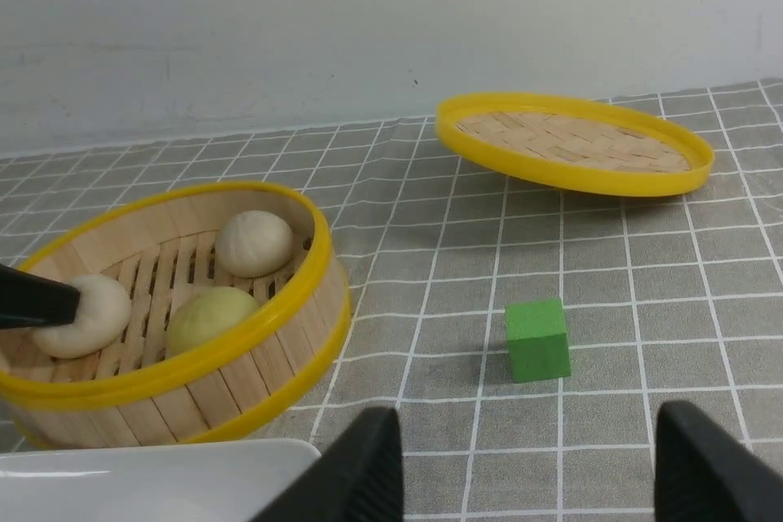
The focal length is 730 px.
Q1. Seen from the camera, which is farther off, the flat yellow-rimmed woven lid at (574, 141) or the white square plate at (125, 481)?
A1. That would be the flat yellow-rimmed woven lid.

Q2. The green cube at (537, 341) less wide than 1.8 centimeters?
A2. No.

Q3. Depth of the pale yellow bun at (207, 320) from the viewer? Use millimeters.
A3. I'd say 422 millimeters.

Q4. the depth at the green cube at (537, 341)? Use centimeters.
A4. That's 41.4 centimeters.

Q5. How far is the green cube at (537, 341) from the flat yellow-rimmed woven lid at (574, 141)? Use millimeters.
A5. ~272 millimeters

